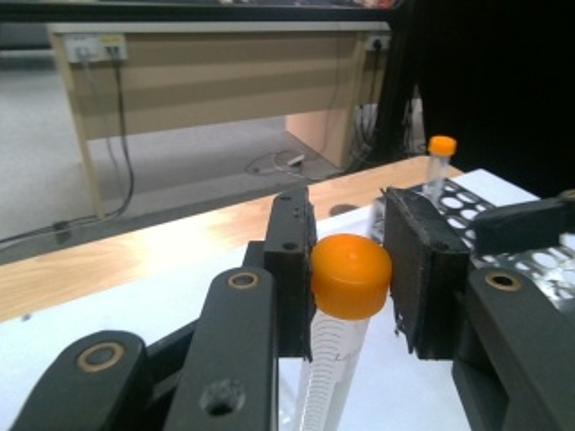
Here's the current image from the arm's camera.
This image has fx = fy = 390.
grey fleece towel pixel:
not in frame
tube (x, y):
(x=340, y=311)
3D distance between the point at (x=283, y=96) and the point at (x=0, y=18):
1030 mm
